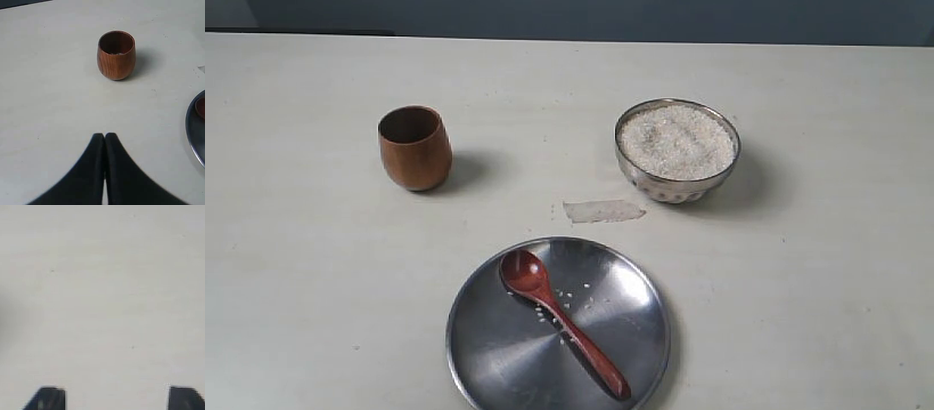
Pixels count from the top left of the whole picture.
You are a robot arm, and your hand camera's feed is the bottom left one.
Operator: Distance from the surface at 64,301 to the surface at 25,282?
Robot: around 0.054 m
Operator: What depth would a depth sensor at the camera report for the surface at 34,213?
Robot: around 0.625 m
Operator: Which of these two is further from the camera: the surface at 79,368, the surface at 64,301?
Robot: the surface at 64,301
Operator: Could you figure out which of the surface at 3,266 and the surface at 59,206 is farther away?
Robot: the surface at 59,206
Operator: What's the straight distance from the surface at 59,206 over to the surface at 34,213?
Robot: around 0.036 m
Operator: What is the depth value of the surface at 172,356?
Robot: around 0.402 m
